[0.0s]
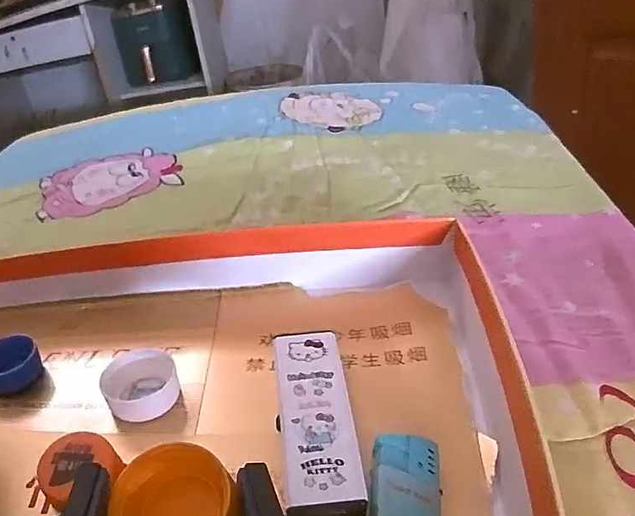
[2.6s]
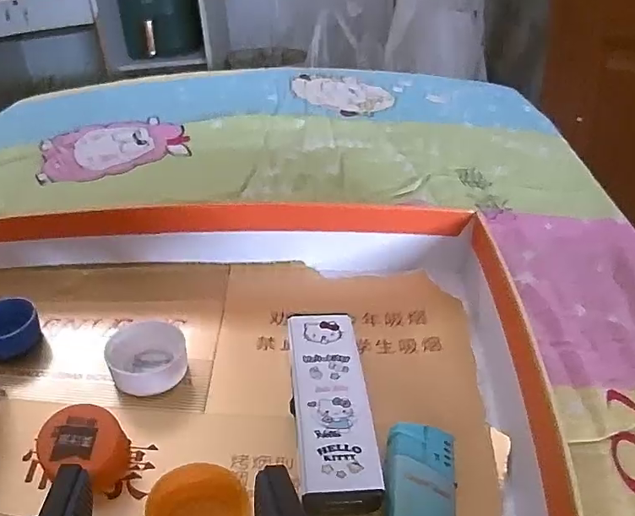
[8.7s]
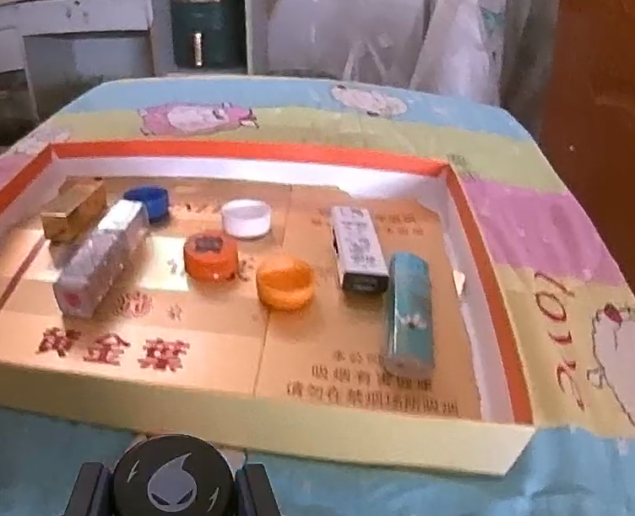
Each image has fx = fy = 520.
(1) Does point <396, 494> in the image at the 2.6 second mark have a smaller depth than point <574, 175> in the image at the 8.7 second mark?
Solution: Yes.
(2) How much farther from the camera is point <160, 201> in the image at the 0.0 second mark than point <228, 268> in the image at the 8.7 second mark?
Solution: 2.3 inches.
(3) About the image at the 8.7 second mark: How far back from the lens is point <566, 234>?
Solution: 14.8 inches.
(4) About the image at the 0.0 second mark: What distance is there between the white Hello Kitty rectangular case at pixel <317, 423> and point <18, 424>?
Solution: 4.8 inches.
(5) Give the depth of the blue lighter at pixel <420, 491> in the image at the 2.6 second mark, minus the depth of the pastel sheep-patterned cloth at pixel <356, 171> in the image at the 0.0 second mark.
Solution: -8.2 inches.
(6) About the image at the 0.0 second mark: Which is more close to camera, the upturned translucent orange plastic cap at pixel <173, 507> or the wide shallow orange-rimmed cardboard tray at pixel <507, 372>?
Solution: The upturned translucent orange plastic cap.
